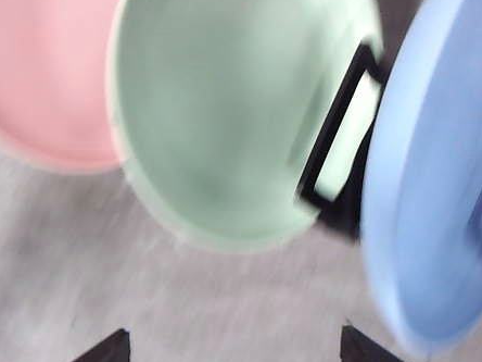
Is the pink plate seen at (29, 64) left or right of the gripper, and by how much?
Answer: 0.156 m to the left, approximately.
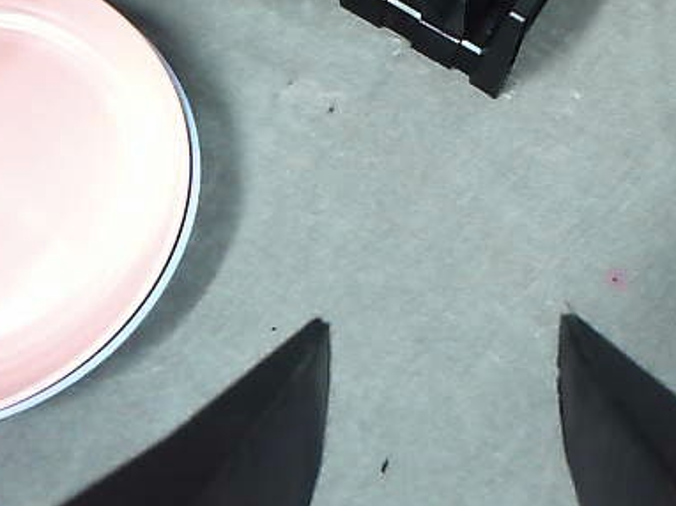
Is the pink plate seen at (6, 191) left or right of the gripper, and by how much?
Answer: 0.196 m to the left, approximately.
